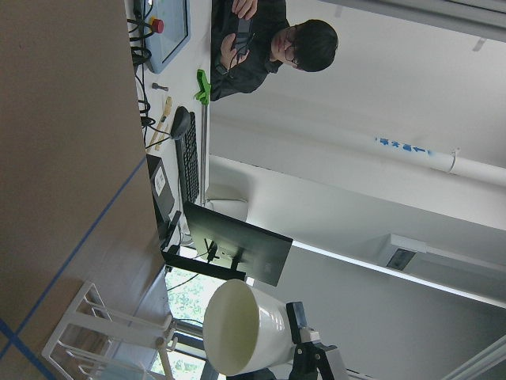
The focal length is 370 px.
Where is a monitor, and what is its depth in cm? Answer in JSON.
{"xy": [248, 248], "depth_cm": 111.3}
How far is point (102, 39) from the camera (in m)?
0.520
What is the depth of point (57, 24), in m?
0.428
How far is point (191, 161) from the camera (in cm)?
137.9
